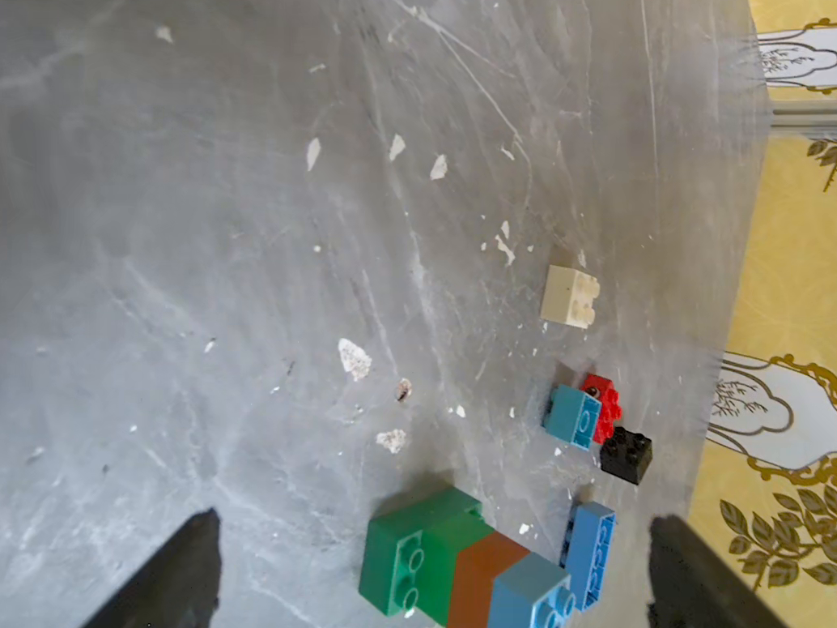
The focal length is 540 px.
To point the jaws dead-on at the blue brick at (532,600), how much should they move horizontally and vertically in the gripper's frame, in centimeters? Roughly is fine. 4 cm to the right, 12 cm down
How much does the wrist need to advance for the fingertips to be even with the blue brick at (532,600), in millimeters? 67 mm
